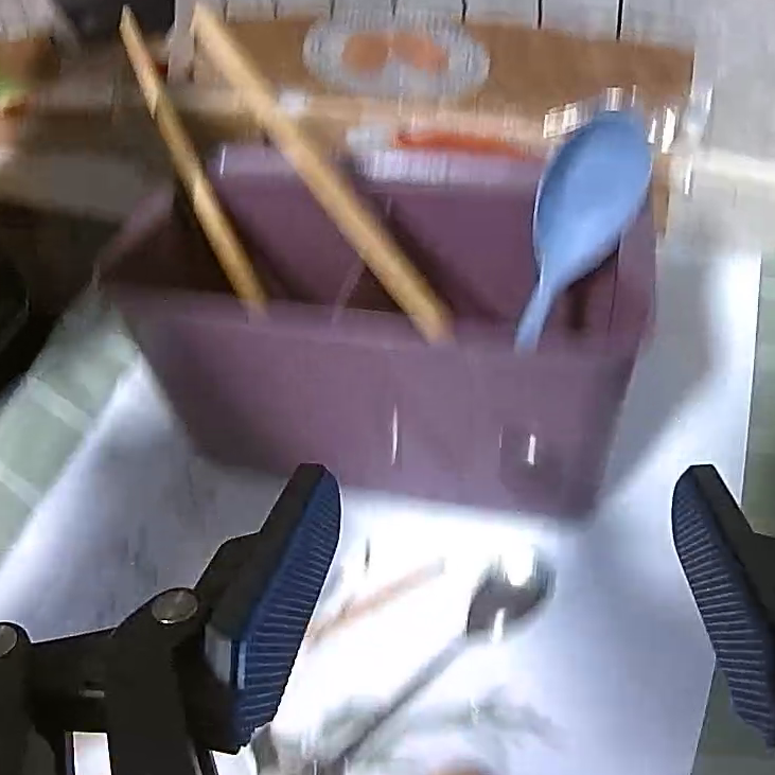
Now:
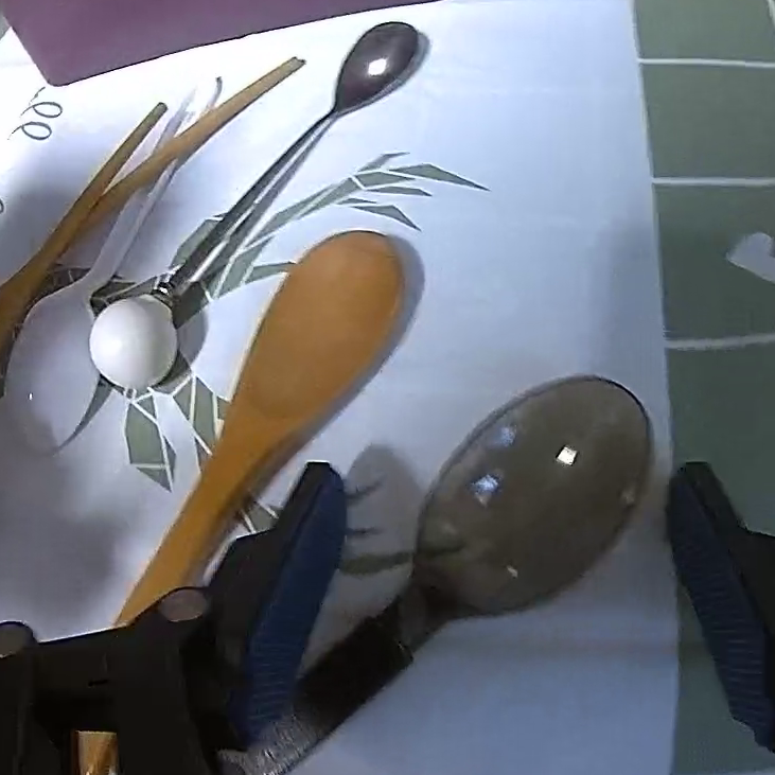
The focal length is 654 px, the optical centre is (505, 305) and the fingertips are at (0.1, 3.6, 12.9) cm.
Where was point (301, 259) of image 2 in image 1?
[425, 774]
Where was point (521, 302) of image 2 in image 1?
out of view
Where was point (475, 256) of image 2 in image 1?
out of view
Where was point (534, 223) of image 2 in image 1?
out of view
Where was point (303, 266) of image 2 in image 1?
out of view
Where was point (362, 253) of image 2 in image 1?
out of view
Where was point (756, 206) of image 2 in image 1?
out of view
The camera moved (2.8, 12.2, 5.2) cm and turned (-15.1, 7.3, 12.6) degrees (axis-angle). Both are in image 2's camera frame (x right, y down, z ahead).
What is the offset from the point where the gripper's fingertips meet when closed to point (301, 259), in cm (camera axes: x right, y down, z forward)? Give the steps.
Match in image 1: (425, 774)
Lens distortion: too large to triangulate
Estimated depth: about 15.0 cm
Right of the camera: about -4.9 cm
Down from the camera: about -1.1 cm
From the fingertips = (right, down, depth) - fingertips = (-4.9, -1.1, 15.0) - (0.1, 3.6, 12.9) = (-5.0, -4.7, 2.1) cm
If I closed now, would that point be between the fingertips? no
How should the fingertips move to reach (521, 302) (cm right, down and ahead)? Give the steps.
Match in image 1: out of view, so can't triangulate
Estimated depth: about 15.0 cm
Right of the camera = (x - centre x) * depth / focal length = (521 - 505) * 15.0 / 654 = 0.4 cm
Down from the camera = (y - centre y) * depth / focal length = (302 - 305) * 15.0 / 654 = -0.1 cm
From the fingertips = (right, down, depth) - fingertips = (0.4, -0.1, 15.0) - (0.1, 3.6, 12.9) = (0.3, -3.7, 2.1) cm
If I closed now, would that point be between the fingertips? no
